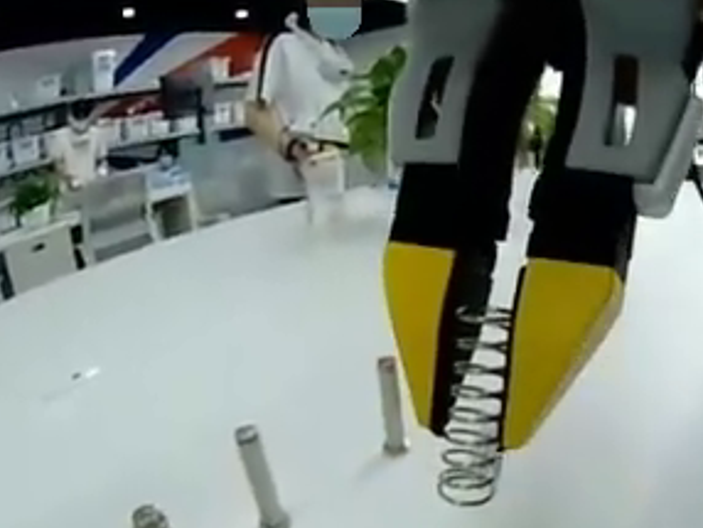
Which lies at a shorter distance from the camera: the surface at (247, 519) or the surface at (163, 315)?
The surface at (247, 519)
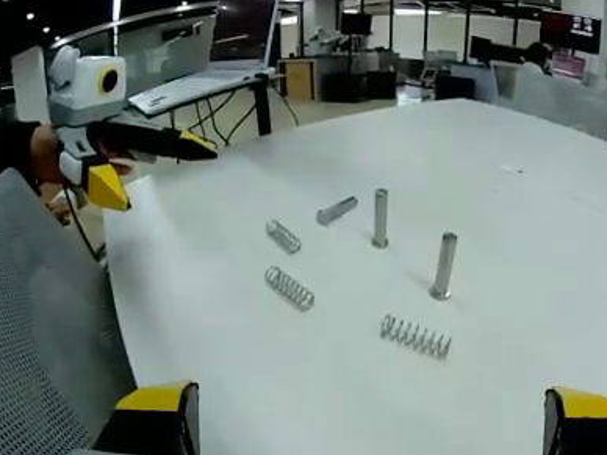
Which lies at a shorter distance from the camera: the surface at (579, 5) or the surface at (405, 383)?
The surface at (405, 383)
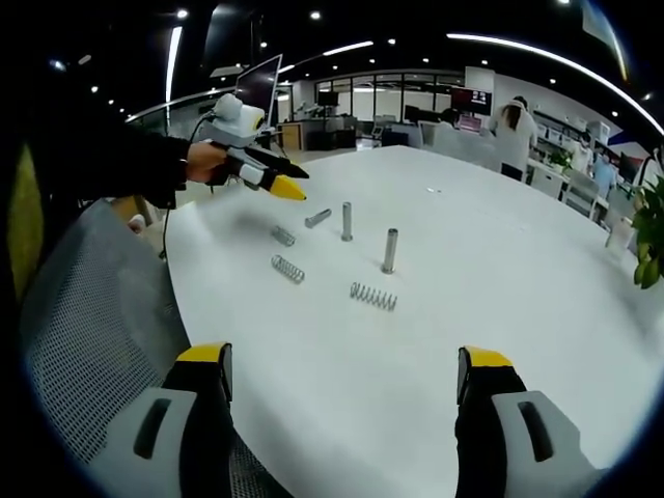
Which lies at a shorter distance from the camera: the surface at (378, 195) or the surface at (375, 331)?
The surface at (375, 331)
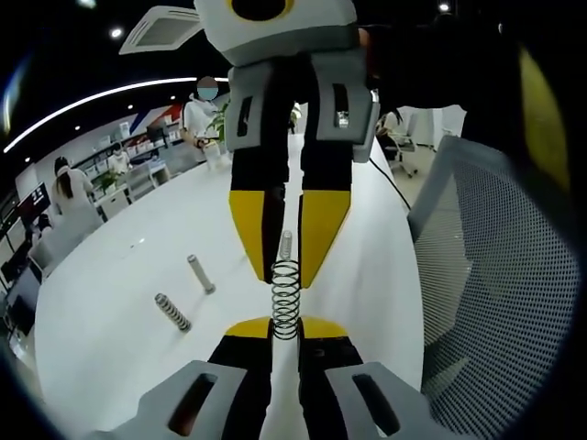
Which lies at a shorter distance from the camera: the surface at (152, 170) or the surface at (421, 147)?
The surface at (152, 170)
